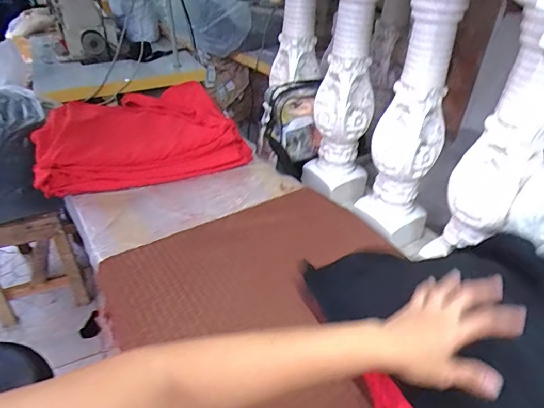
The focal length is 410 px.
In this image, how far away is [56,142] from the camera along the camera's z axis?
0.967 m

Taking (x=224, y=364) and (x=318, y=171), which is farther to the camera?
(x=318, y=171)

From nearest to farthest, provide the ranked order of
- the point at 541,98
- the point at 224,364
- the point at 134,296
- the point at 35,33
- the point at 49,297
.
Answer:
the point at 224,364 → the point at 541,98 → the point at 134,296 → the point at 49,297 → the point at 35,33

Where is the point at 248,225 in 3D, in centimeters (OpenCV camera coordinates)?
(-5.0, 4.4, 84.2)

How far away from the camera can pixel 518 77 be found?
2.024ft

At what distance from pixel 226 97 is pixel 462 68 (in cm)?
93.8

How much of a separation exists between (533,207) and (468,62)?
34.58 inches

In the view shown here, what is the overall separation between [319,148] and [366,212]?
21.8 centimetres

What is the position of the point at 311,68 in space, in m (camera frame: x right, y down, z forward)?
(0.107, -0.365, 1.101)

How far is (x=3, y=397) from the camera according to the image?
27.8cm

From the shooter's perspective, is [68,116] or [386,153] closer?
[386,153]

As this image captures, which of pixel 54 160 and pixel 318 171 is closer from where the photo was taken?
pixel 54 160

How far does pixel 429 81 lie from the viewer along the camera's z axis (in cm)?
76.2

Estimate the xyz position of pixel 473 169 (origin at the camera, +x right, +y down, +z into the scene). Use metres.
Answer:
(0.349, -0.060, 0.707)

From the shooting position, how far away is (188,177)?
102.8 centimetres

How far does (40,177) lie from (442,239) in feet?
2.878

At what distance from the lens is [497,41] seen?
1240mm

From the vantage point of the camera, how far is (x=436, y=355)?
17.10 inches

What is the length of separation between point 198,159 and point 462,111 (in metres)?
0.944

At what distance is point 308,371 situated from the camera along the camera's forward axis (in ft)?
1.291

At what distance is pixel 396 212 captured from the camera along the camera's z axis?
93.1 centimetres

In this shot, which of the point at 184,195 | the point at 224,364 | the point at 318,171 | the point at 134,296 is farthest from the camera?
the point at 318,171

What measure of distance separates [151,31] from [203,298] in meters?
1.256
